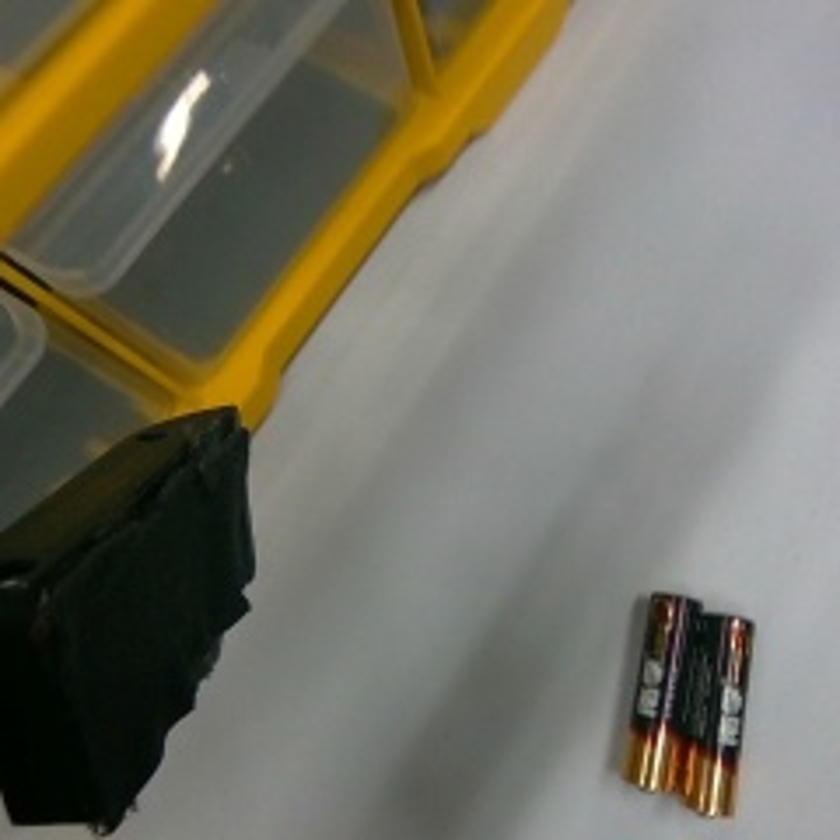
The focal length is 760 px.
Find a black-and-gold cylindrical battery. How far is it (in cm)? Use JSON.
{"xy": [656, 768], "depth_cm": 19.0}
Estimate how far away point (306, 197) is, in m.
0.216
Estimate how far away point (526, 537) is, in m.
0.222
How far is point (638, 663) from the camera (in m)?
0.209
